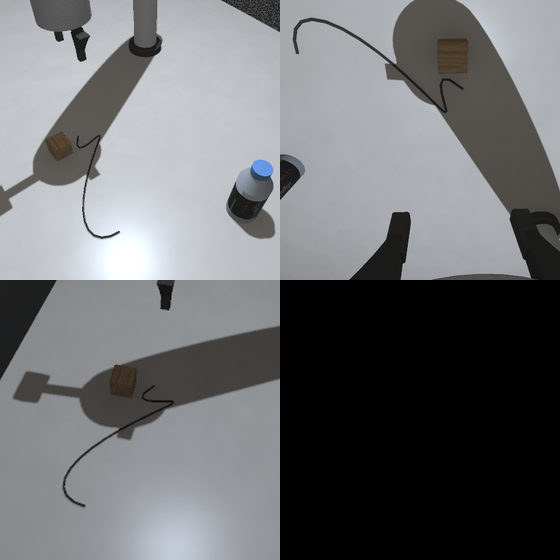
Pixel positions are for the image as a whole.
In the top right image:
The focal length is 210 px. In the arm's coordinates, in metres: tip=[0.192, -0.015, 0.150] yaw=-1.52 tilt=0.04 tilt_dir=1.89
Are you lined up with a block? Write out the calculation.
Block: at (452, 55)
Spot straight below the gripper: (453, 96)
Gap right in the image ~ -0.002 m
Gap up in the image ~ 0.064 m
Image right, in the arm's axes = (cos(yaw), sin(yaw)) = (cos(-1.52), sin(-1.52)) = (0.051, -0.999)
Image up, in the arm's axes = (-sin(yaw), cos(yaw)) = (0.999, 0.051)
Move = gap right * image right + gap up * image up = -0.002 * (0.051, -0.999) + 0.064 * (0.999, 0.051) = (0.064, 0.005) m
Target = tip + move = (0.192, -0.015) + (0.064, 0.005) = (0.256, -0.010) m
Length of the move = sqrt(0.064**2 + 0.005**2) = 0.064 m
Lined up (within 0.02 m)? 0.064 >= 0.02, so no
